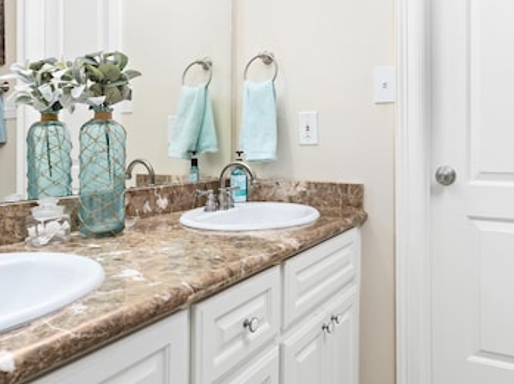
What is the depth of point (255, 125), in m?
1.77
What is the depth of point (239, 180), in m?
1.78
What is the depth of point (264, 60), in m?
1.83
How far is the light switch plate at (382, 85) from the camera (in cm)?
160.8
